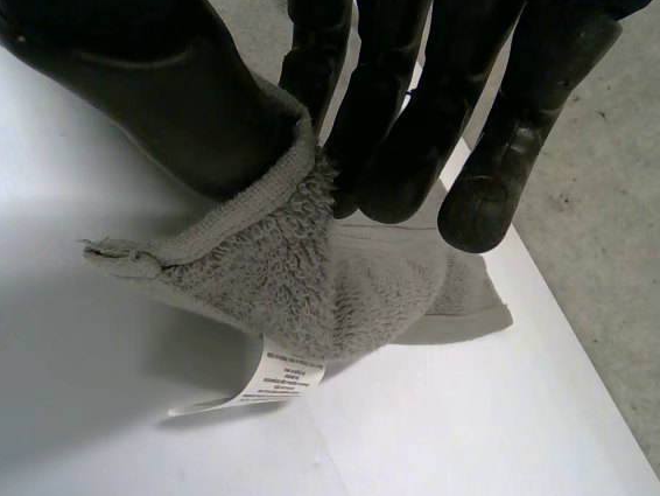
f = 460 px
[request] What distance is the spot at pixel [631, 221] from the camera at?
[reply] The camera is 586 millimetres from the spot at pixel [631, 221].
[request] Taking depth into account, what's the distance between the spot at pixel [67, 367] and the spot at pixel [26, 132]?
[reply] Best guess: 89 millimetres.
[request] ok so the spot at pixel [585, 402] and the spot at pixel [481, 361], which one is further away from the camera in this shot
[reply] The spot at pixel [585, 402], I'd say.
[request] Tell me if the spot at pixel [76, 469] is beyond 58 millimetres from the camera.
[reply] Yes.
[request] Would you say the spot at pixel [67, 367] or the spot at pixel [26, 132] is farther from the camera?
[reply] It's the spot at pixel [26, 132].
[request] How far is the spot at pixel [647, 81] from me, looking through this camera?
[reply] I'd estimate 565 millimetres.
